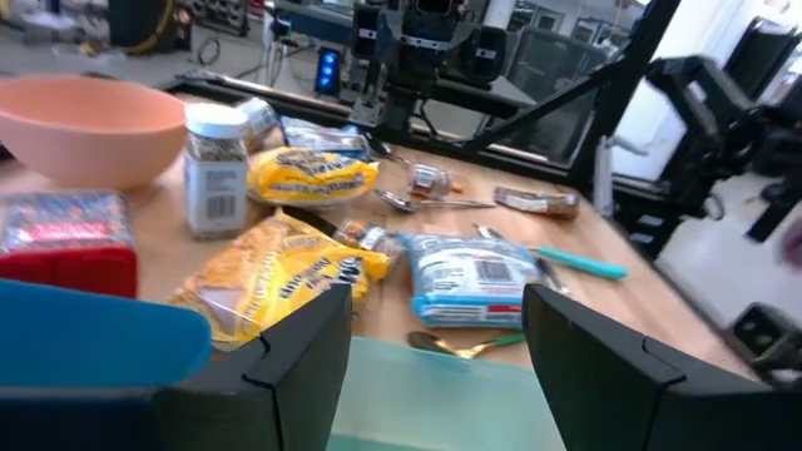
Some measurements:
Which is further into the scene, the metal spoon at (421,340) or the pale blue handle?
pale blue handle
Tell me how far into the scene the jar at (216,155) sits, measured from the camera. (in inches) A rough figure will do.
12
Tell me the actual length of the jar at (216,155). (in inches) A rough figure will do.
4
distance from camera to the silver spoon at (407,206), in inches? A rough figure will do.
20
